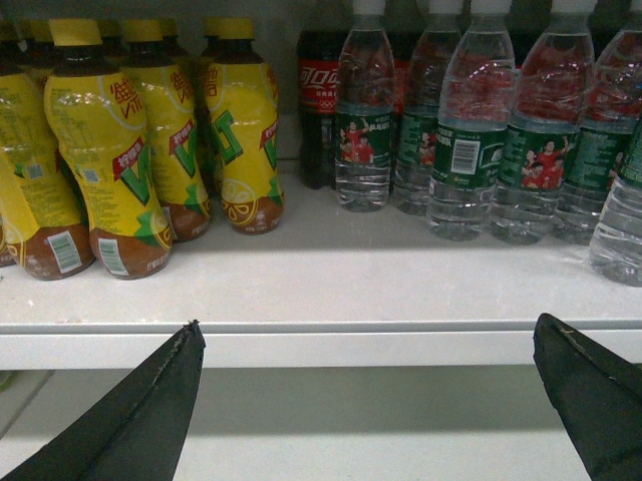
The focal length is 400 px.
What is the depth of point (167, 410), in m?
0.080
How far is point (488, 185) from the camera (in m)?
0.389
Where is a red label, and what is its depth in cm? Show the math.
Pixel: (317, 74)
Endpoints: (315, 112), (318, 60)
Apparent size = √((318 − 315)² + (112 − 60)²) = 52 px
Physical size ≈ 5.7 cm
Depth = focal length × physical size ÷ apparent size = 400 × 5.7 ÷ 52 = 43.8 cm
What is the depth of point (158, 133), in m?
0.355
